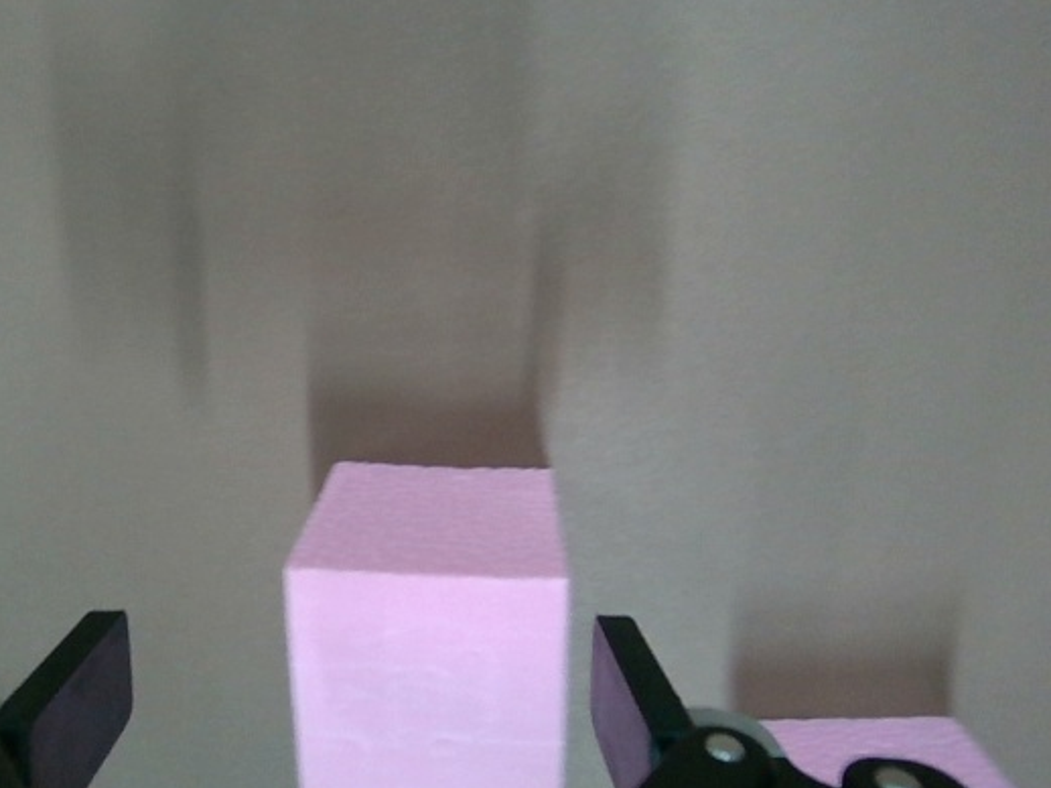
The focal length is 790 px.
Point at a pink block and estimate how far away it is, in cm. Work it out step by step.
Pixel: (429, 592)
Opposite edges: (289, 638), (566, 647)
Apparent size = sqrt((566 - 289)^2 + (647 - 638)^2) = 277 px
Actual size: about 5.9 cm
Distance = focal length * actual size / apparent size = 790 * 5.9 / 277 = 16.8 cm
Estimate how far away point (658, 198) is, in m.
0.198
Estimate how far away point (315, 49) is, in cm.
19.8
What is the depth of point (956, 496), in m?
0.208
